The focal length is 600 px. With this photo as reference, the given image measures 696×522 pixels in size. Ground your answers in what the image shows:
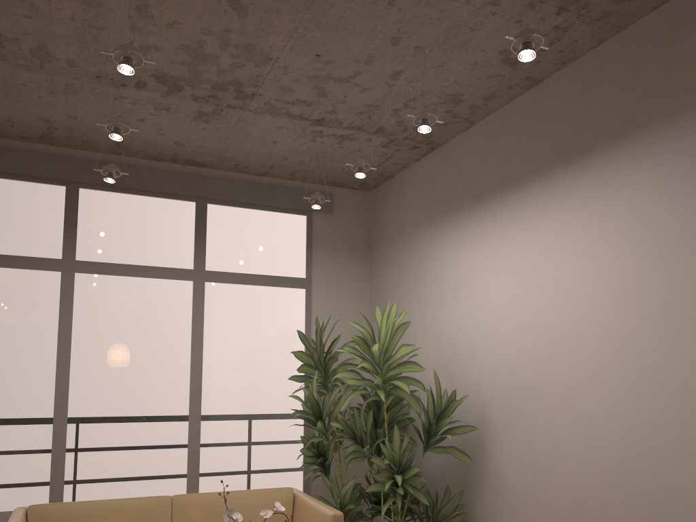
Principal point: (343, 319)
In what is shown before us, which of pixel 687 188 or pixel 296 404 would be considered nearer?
pixel 687 188

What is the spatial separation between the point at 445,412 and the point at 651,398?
1325 millimetres

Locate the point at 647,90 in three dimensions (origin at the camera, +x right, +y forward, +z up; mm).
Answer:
(1512, 2984, 1137)

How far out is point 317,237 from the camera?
18.4ft

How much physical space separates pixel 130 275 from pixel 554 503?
11.8ft

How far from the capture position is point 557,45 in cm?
329

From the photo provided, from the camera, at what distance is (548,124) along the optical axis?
362cm

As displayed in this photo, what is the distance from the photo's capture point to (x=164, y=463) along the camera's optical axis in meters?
4.89

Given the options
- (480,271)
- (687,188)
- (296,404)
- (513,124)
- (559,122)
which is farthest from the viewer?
(296,404)

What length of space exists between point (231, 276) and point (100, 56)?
2.17 m

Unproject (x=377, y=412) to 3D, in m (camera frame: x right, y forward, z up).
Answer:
(0.25, 4.48, -0.70)

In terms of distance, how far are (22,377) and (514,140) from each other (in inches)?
155

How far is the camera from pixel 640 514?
2.91 metres

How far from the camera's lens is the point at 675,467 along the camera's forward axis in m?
2.75

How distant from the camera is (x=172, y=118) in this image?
4248mm

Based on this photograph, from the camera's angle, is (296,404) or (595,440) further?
(296,404)

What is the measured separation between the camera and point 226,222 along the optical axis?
527 centimetres

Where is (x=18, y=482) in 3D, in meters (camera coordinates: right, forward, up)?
(-2.42, 4.46, -1.21)

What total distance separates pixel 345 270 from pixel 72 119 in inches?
103

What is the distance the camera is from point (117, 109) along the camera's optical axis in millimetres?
4113

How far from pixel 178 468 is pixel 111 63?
10.1 ft

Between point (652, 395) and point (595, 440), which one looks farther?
point (595, 440)

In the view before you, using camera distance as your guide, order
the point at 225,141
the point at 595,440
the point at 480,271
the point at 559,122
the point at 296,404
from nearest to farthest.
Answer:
the point at 595,440 < the point at 559,122 < the point at 480,271 < the point at 225,141 < the point at 296,404
